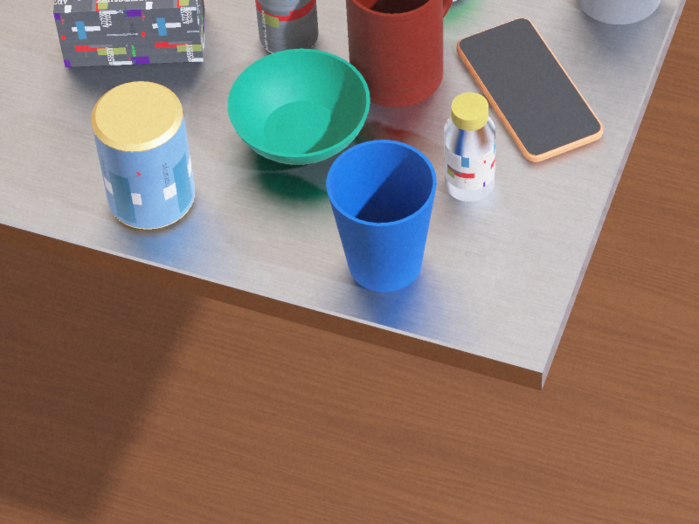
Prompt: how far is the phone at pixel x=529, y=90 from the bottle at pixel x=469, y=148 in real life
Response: Approximately 14 centimeters

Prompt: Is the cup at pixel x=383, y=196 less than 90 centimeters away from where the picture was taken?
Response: No

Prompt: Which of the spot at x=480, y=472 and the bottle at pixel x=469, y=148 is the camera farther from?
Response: The spot at x=480, y=472

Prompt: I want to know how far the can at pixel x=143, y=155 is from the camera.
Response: Approximately 173 centimeters

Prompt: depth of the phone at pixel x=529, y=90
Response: Approximately 188 centimeters

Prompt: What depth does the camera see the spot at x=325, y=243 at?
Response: Approximately 180 centimeters

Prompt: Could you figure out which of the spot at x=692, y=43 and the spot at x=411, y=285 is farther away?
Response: The spot at x=692, y=43

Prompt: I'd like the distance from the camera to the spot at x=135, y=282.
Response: Approximately 259 centimeters

